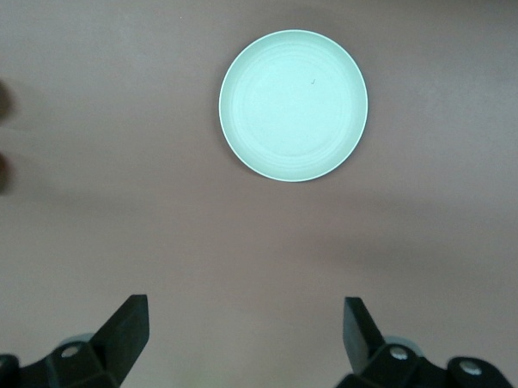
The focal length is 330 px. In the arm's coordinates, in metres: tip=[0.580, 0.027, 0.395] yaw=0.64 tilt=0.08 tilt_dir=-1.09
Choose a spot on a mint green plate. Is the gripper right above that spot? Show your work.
Mint green plate: at (293, 105)
Spot straight below the gripper: (264, 175)
Gap right in the image ≈ 0.046 m
Gap up in the image ≈ 0.109 m
Image right, in the arm's axes = (cos(yaw), sin(yaw)) = (cos(0.64), sin(0.64)) = (0.802, 0.597)
Image up, in the arm's axes = (-sin(yaw), cos(yaw)) = (-0.597, 0.802)
Move = gap right × image right + gap up × image up = 0.046 × (0.802, 0.597) + 0.109 × (-0.597, 0.802) = (-0.028, 0.115) m
New position = tip + move = (0.580, 0.027) + (-0.028, 0.115) = (0.552, 0.142) m
Length of the move = √((-0.028)² + 0.115²) = 0.118 m
Lined up (within 0.02 m)? 0.118 ≥ 0.02, so no
